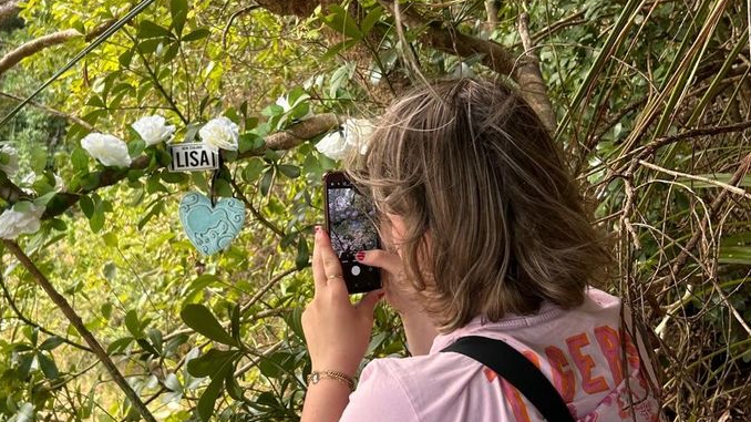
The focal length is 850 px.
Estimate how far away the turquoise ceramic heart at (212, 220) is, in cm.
111.8
